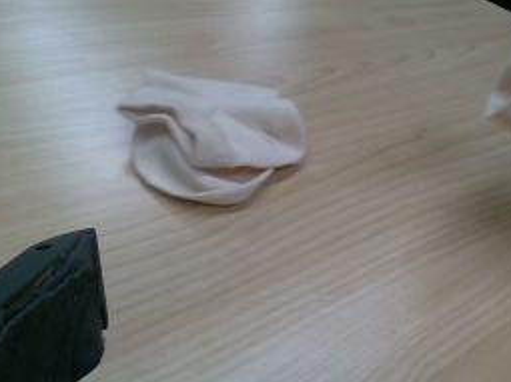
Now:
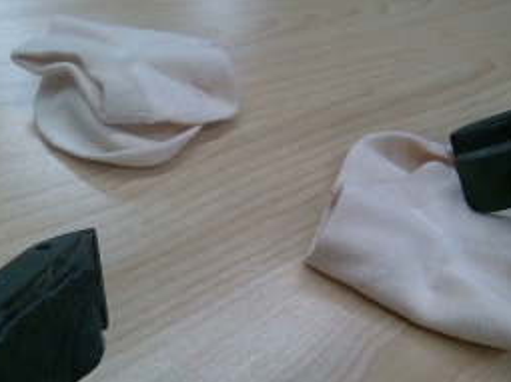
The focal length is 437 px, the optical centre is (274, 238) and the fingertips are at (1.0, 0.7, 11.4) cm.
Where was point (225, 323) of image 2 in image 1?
[300, 345]
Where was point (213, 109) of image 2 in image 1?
[283, 153]
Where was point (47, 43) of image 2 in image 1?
[145, 96]
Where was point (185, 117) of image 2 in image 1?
[260, 161]
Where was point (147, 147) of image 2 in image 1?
[229, 188]
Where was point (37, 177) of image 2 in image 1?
[135, 212]
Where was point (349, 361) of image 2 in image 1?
out of view
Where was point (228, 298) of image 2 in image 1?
[301, 324]
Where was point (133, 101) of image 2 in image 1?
[218, 148]
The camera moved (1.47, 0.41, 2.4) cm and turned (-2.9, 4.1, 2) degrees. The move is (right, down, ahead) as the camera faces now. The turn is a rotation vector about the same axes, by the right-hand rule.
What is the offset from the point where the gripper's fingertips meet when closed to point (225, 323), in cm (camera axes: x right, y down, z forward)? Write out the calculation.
Same point in image 1: (300, 345)
Lens distortion: small
Corrected for the turn = (300, 345) rotated by (2.9, -4.1, -2) degrees = (272, 321)
Disparity in x = 272 − 225 = 47 px
Pixels from centre = 272 − 274 = -2 px
Depth = (focal length × move right − pixels from centre × move ahead) ÷ disparity = (437 × 1.47 − (-2) × 2.4) ÷ 47 = (642.39 − (-4.8)) ÷ 47 = 647.19 ÷ 47 = 13.8 cm
Right of the camera = (x − centre x) × depth ÷ focal length = (225 − 274) × 13.8 ÷ 437 = -1.5 cm
Down from the camera = (y − centre y) × depth ÷ focal length = (323 − 238) × 13.8 ÷ 437 = 2.7 cm
From the fingertips = (right, down, depth) − fingertips = (-1.5, 2.7, 13.8) − (1.0, 0.7, 11.4) = (-2.5, 2.0, 2.4) cm
Would closing now pinch that exact spot? no
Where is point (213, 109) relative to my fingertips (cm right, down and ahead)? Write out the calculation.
Same point in image 1: (283, 153)
Lens distortion: small
Corrected for the turn = (283, 153) rotated by (2.9, -4.1, -2) degrees = (248, 130)
Disparity in x = 248 − 213 = 35 px
Pixels from centre = 248 − 274 = -26 px
Depth = (focal length × move right − pixels from centre × move ahead) ÷ disparity = (437 × 1.47 − (-26) × 2.4) ÷ 35 = (642.39 − (-62.4)) ÷ 35 = 704.79 ÷ 35 = 20.1 cm
Right of the camera = (x − centre x) × depth ÷ focal length = (213 − 274) × 20.1 ÷ 437 = -2.8 cm
Down from the camera = (y − centre y) × depth ÷ focal length = (109 − 238) × 20.1 ÷ 437 = -5.9 cm
From the fingertips = (right, down, depth) − fingertips = (-2.8, -5.9, 20.1) − (1.0, 0.7, 11.4) = (-3.8, -6.6, 8.7) cm
Would closing now pinch that exact spot? no
